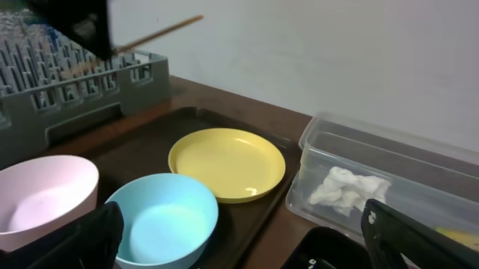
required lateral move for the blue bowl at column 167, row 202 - left
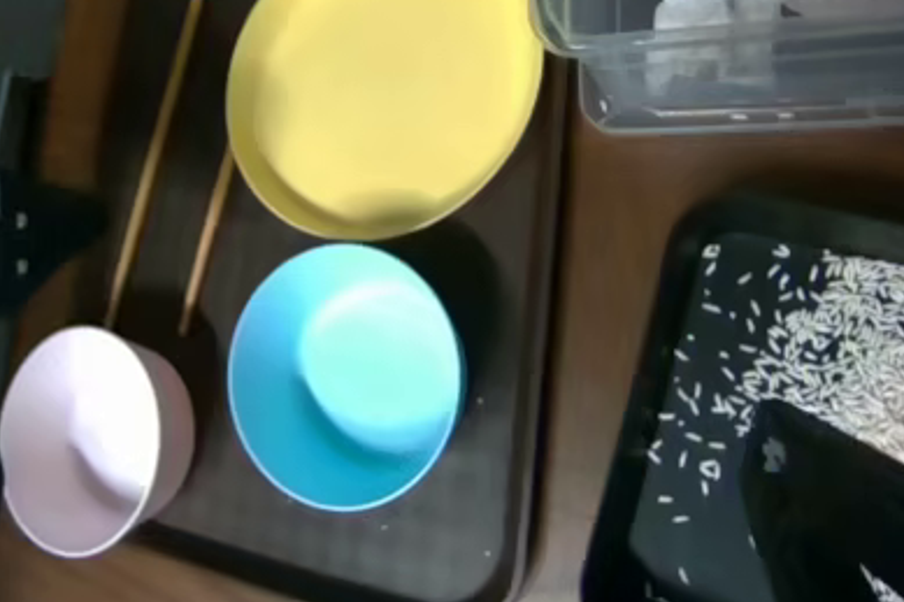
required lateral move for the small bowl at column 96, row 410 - left
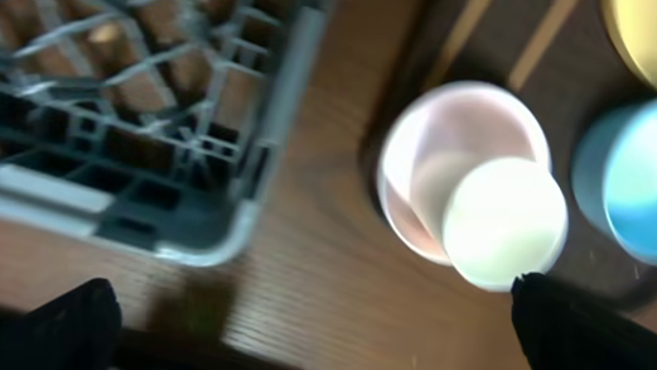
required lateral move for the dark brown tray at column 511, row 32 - right
